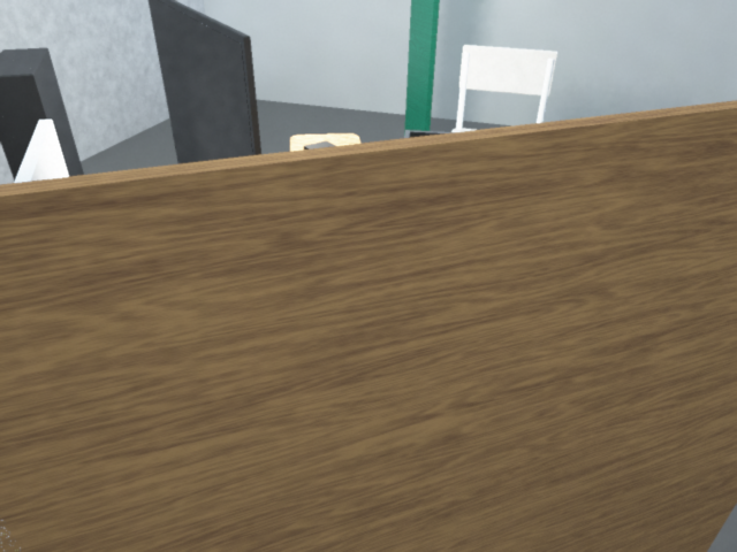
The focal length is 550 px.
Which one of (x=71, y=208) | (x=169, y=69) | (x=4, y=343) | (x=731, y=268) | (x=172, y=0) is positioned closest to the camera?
(x=71, y=208)

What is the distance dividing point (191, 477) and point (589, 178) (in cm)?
46.1

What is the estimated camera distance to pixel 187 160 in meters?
1.054

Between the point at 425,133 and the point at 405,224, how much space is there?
2.141 ft

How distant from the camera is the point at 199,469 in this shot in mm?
517

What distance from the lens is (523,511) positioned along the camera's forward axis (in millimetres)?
789

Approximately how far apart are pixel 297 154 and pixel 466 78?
7.983 feet

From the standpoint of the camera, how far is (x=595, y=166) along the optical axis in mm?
496

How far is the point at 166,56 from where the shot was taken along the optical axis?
97.2cm

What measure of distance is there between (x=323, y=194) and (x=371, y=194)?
1.55 inches

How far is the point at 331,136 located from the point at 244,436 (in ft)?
2.333

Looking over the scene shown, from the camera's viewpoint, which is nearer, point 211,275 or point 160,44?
point 211,275

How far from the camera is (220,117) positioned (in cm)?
76.1

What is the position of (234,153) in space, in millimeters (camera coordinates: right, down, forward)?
(-182, -166, 747)

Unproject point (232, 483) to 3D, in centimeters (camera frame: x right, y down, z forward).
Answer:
(-13.4, 20.5, 54.2)

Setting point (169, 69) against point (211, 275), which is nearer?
point (211, 275)

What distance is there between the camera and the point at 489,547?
0.811m

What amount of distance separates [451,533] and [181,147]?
0.831m

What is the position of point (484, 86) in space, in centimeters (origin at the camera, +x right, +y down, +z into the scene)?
(55.0, -90.1, 262.1)

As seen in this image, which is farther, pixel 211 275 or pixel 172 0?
pixel 172 0

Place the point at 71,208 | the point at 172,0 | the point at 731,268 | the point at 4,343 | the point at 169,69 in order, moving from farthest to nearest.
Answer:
1. the point at 169,69
2. the point at 172,0
3. the point at 731,268
4. the point at 4,343
5. the point at 71,208

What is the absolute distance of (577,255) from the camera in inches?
21.62

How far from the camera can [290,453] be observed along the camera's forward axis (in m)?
0.550
